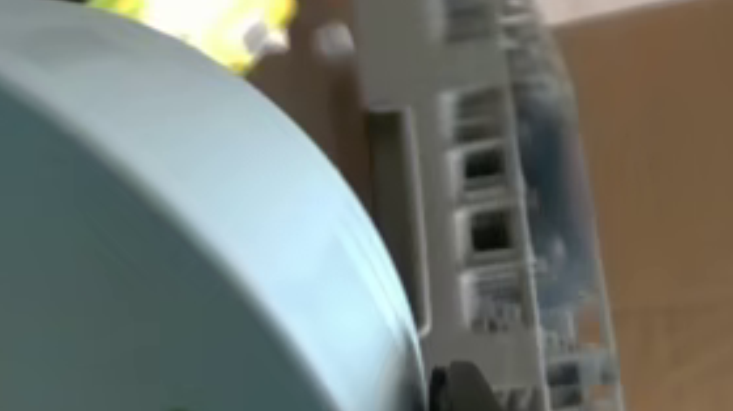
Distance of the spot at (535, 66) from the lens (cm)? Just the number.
81.2
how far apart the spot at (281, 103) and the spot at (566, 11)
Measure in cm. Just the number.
81.0
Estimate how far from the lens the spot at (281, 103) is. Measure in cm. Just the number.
45.1
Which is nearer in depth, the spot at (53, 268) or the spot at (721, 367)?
spot at (53, 268)
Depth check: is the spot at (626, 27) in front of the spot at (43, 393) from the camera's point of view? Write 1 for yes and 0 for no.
0
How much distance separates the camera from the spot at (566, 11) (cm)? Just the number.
116.0
